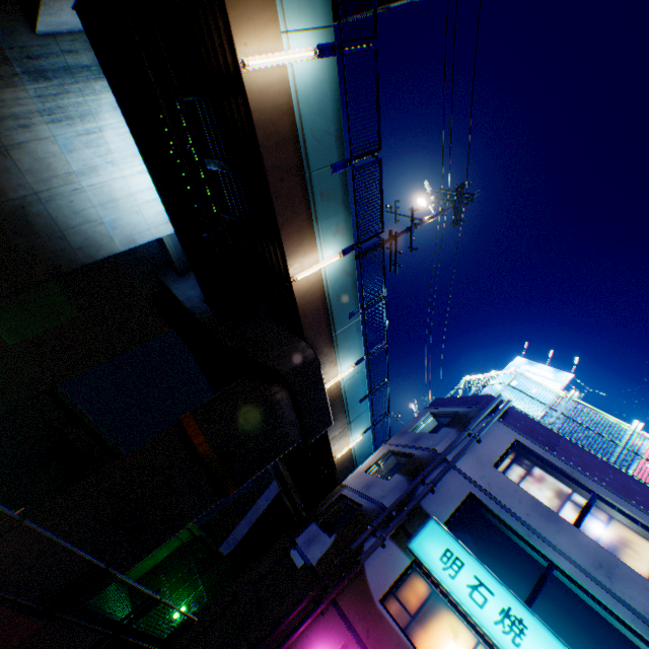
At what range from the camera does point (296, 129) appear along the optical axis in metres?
7.89

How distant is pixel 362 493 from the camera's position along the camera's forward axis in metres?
13.0

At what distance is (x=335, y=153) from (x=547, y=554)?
43.6ft

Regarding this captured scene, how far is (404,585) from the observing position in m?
10.2

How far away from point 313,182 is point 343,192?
44.3 inches

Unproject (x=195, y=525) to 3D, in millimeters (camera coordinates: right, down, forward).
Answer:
(-11212, 17456, 28141)

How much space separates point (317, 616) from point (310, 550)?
82.3 inches

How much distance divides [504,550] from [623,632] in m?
3.02

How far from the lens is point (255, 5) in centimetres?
634

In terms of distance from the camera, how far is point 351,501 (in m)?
13.2

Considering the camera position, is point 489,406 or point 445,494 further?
point 489,406

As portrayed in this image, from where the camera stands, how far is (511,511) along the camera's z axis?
35.5 feet

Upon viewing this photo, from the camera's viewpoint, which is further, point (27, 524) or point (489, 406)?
point (489, 406)

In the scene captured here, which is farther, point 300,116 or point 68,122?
point 68,122

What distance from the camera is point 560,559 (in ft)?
31.7

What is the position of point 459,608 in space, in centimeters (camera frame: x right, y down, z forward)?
(385, 809, 923)

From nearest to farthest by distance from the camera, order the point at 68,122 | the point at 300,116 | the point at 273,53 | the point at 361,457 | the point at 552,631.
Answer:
1. the point at 273,53
2. the point at 300,116
3. the point at 552,631
4. the point at 68,122
5. the point at 361,457

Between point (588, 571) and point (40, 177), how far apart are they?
22.0 meters

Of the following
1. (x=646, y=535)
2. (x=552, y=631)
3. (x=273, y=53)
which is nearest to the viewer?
(x=273, y=53)

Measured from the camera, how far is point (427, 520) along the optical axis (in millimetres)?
10852

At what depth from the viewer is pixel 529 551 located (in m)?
10.4

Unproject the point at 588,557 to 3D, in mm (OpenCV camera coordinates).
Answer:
(7829, 6897, 9617)

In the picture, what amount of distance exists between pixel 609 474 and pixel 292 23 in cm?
1630
